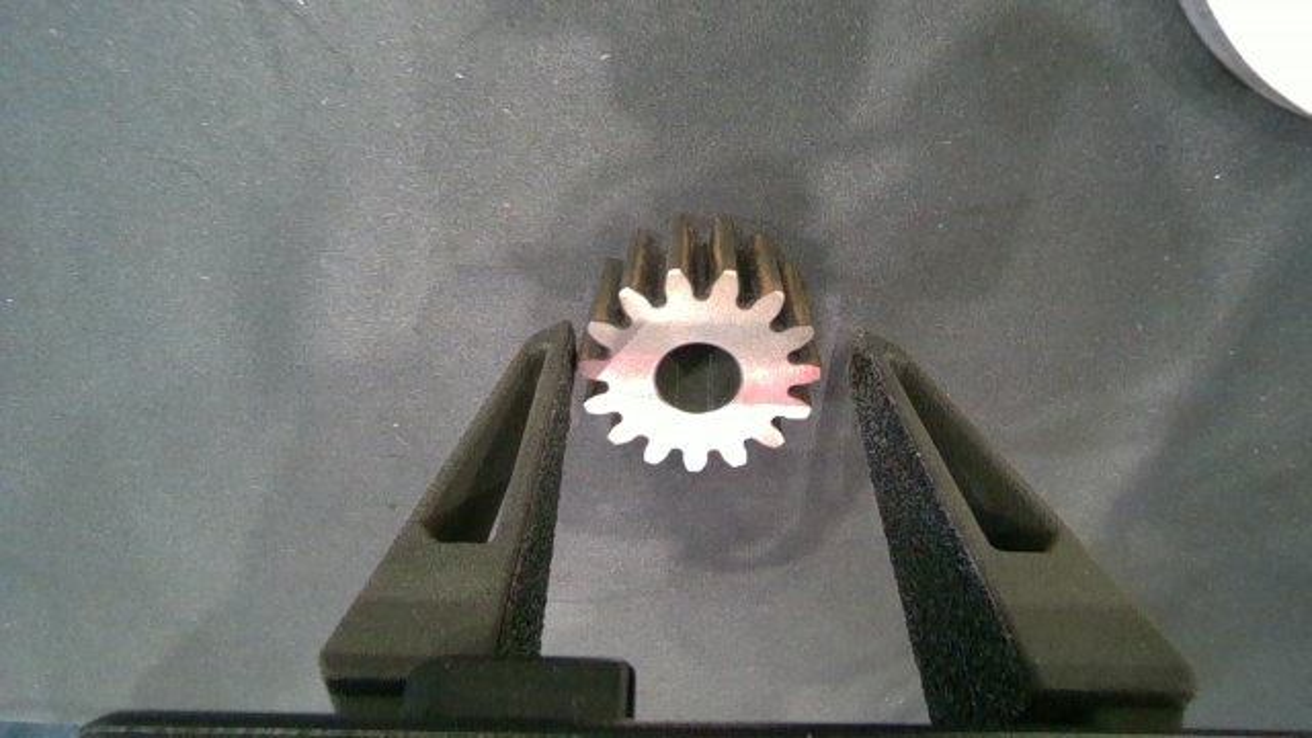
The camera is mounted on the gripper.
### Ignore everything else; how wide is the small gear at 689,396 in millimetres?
40

